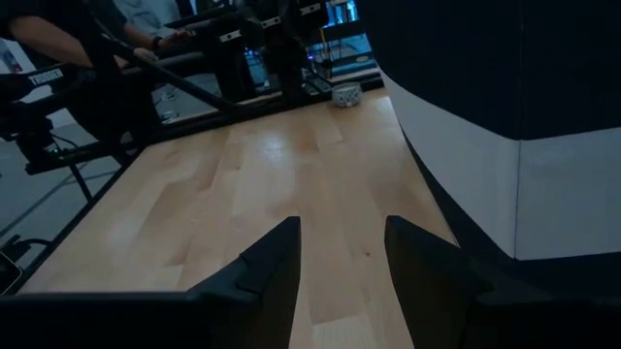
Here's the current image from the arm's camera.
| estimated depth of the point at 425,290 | 7.6cm |
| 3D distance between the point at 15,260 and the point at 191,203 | 20.9cm |
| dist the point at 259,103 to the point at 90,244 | 45.8cm |
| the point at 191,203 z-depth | 45.3cm |
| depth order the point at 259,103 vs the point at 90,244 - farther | the point at 259,103 |
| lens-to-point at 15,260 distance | 37.6cm |
